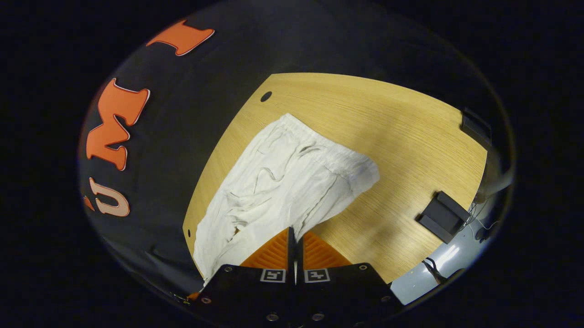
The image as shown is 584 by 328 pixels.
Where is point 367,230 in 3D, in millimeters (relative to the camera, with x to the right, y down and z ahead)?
(110, 107, 179)

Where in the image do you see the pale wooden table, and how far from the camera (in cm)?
(401, 128), 19.3 cm

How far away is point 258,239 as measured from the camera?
26.4 cm

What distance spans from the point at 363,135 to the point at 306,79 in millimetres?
326

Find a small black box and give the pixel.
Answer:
(442, 217)

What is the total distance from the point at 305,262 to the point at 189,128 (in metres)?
0.611

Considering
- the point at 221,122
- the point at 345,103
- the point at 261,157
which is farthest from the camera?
the point at 221,122

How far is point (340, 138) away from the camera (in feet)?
0.852

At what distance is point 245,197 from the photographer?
345 mm

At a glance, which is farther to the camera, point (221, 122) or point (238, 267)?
point (221, 122)

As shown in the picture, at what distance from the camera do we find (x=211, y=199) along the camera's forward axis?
18.55 inches

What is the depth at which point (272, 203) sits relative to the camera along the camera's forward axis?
0.277 m

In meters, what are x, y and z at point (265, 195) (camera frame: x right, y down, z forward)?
(-0.058, 0.067, 0.298)

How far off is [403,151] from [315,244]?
0.665 feet

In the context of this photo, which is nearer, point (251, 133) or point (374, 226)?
point (374, 226)

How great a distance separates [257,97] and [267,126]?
30.9 centimetres

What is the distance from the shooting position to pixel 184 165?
52.3 centimetres

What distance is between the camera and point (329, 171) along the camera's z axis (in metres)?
0.228

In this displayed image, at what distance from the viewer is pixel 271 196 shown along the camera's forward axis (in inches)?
11.21
